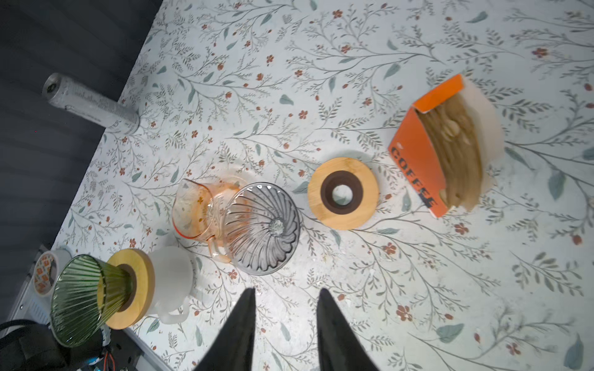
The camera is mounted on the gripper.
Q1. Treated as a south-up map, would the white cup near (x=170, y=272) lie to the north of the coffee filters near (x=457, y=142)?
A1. yes

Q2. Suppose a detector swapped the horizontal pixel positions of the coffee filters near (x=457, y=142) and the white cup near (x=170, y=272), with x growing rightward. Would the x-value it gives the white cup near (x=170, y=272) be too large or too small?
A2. too large

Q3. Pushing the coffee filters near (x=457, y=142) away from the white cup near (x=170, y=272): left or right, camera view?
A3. right

